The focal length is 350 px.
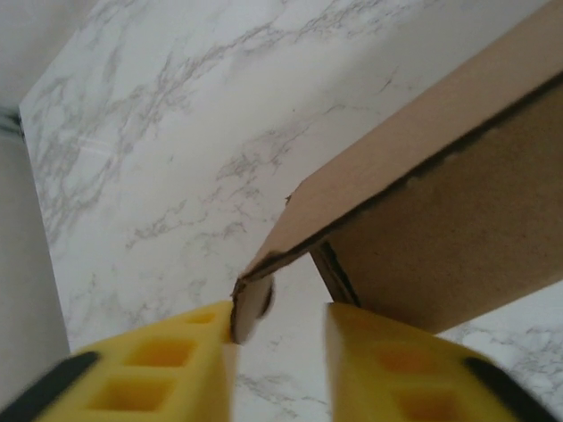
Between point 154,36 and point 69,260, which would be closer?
point 154,36

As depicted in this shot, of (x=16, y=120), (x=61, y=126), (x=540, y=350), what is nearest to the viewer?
(x=540, y=350)

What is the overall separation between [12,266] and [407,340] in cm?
55.8

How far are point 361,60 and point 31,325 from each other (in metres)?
0.496

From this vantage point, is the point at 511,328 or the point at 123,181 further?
the point at 123,181

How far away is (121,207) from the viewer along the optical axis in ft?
1.281

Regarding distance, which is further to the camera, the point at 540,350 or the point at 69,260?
the point at 69,260

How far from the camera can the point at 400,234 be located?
8.9 centimetres

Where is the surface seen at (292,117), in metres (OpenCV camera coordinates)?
(0.009, -0.078, 0.292)

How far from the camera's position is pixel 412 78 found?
0.806 feet

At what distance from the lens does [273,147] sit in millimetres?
298

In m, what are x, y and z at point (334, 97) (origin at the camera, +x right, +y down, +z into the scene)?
(0.041, -0.089, 0.274)

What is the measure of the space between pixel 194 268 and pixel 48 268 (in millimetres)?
283

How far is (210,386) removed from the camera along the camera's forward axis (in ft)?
0.210

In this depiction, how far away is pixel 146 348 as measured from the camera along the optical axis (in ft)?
0.230

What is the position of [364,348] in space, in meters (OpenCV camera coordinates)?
(0.016, 0.027, 0.068)

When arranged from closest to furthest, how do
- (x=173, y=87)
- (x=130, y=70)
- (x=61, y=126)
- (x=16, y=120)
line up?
(x=173, y=87)
(x=130, y=70)
(x=61, y=126)
(x=16, y=120)

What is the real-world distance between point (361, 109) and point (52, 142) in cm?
43.9

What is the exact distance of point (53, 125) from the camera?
1.583 ft

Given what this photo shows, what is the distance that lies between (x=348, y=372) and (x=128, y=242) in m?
0.361

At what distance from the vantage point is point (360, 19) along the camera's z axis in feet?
0.885

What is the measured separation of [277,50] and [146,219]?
214mm

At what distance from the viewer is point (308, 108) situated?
11.22 inches
